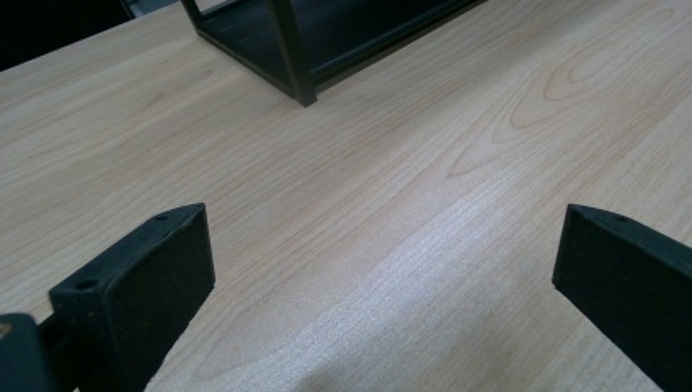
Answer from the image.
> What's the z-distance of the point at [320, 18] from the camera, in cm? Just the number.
28.3
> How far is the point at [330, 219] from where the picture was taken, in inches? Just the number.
6.1
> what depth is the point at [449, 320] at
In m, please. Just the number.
0.117
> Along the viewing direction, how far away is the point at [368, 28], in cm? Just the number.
25.3
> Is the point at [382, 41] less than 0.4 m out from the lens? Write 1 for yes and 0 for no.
1
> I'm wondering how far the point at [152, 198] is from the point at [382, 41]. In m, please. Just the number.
0.175
